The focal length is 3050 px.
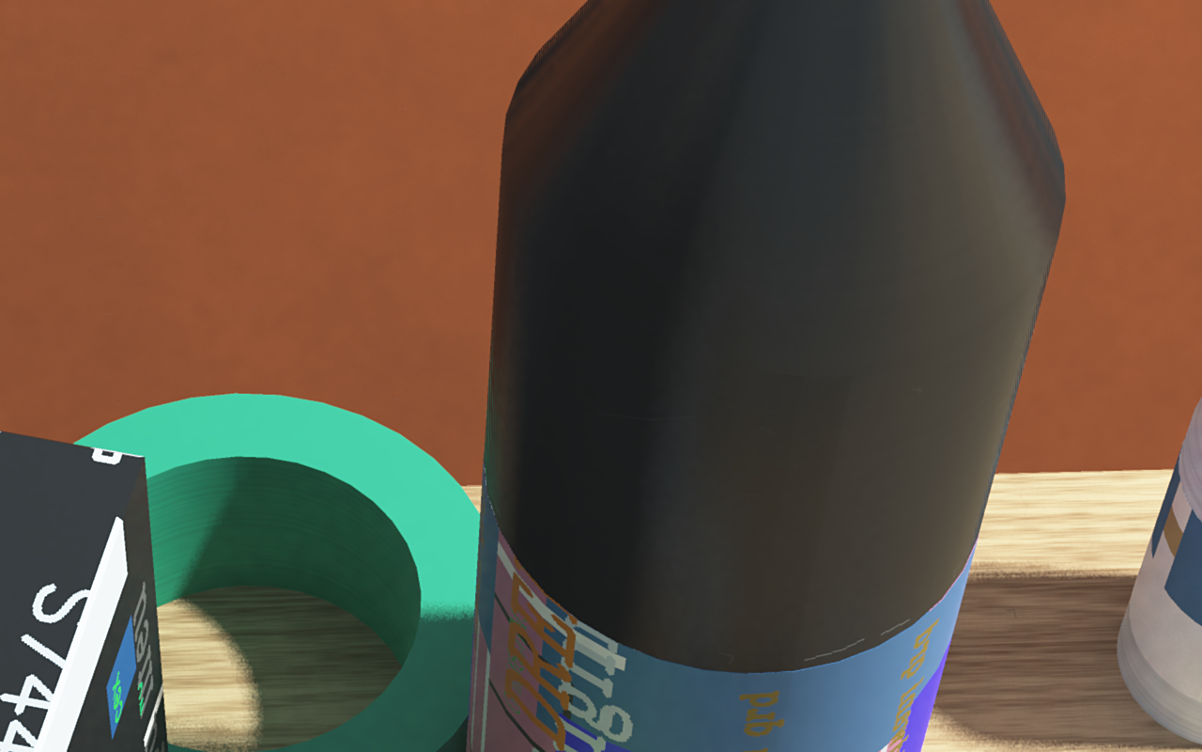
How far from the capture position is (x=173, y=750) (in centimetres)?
61.3

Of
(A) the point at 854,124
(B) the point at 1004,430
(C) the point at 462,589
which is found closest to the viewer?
(A) the point at 854,124

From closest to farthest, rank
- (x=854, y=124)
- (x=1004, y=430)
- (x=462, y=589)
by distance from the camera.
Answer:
1. (x=854, y=124)
2. (x=1004, y=430)
3. (x=462, y=589)

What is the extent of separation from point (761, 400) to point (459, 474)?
0.736m

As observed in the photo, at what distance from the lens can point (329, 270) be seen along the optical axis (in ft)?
3.557

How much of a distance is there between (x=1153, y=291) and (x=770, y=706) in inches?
25.47

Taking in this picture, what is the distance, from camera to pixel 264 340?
1111mm

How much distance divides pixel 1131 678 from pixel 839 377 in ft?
0.887

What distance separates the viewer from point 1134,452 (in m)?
1.205

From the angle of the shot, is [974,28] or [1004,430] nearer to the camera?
[974,28]

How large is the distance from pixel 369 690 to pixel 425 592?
5.0 cm

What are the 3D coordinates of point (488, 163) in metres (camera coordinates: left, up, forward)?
(0.039, 0.073, 1.048)

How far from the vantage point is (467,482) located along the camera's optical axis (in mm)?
1186

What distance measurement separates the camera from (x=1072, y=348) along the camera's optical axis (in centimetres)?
115.2

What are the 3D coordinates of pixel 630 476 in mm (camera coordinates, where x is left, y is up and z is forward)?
(-5, -16, 474)

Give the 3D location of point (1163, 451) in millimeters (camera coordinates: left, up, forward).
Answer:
(-223, -30, 1206)

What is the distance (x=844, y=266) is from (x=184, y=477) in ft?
0.849

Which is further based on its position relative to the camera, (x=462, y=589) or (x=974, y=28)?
(x=462, y=589)

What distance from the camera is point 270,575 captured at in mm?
696

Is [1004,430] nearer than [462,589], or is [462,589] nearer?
[1004,430]

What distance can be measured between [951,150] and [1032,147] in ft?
0.079

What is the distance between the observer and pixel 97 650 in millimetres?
454

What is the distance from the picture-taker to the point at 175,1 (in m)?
0.979
